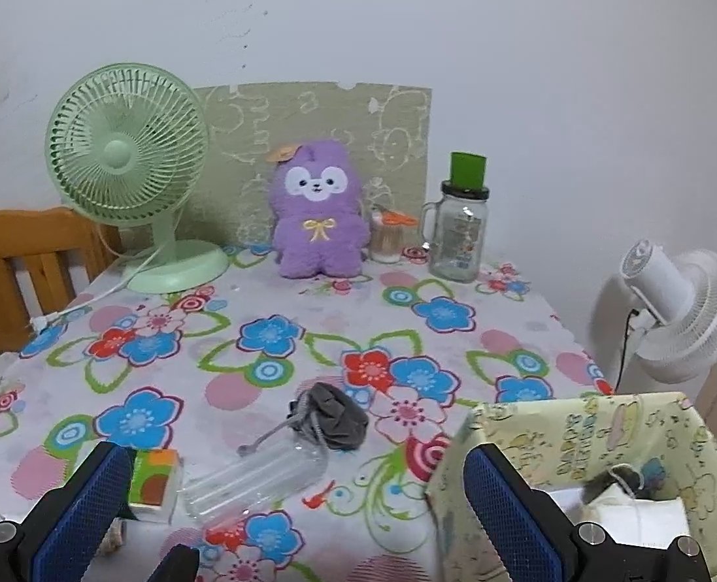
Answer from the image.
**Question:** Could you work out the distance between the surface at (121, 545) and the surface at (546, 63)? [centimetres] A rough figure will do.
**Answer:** 87 centimetres.

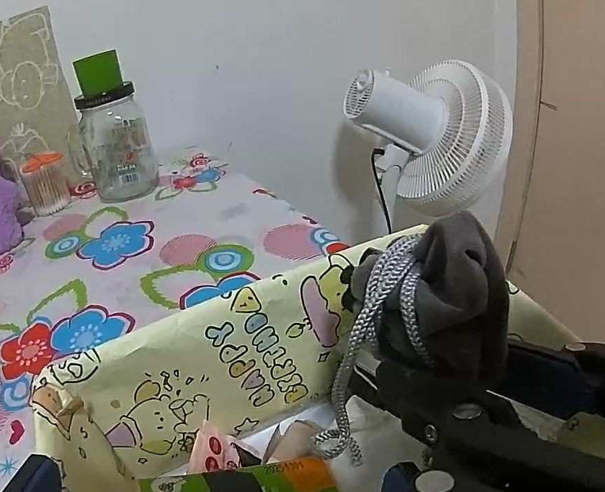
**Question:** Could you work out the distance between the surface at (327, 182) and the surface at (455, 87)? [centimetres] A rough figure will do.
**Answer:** 33 centimetres.

